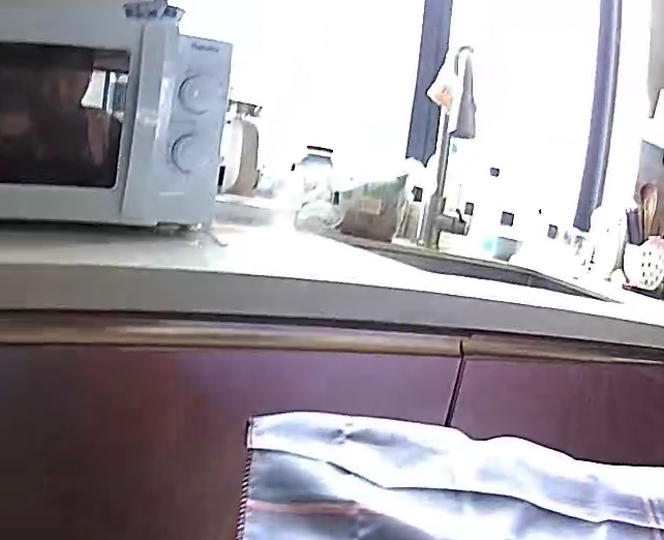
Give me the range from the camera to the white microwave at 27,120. 641 millimeters
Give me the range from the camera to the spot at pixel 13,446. 500 millimeters
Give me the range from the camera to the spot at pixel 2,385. 487 millimeters
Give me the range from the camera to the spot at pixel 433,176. 1319 millimeters
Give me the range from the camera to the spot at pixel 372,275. 736 millimeters
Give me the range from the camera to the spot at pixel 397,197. 1229 millimeters
